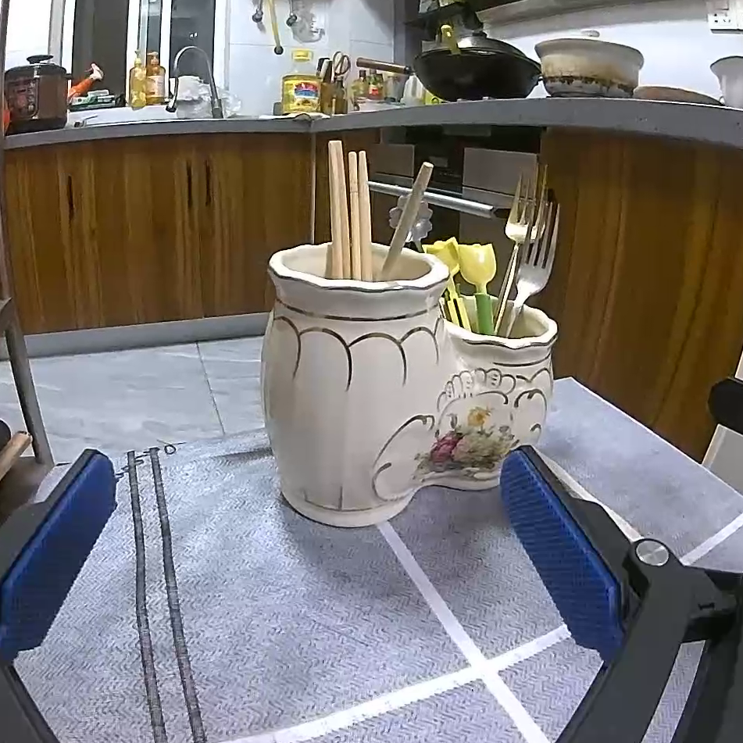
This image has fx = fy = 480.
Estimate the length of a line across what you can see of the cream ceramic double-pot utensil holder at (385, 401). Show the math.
Actual size ≈ 13.9 cm
Opposite edges: (399, 510), (414, 251)
Size in pixels = sqrt((414 - 399)^2 + (510 - 251)^2) = 259 px
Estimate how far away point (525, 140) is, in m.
0.694
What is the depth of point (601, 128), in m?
0.510
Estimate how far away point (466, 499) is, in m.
0.257
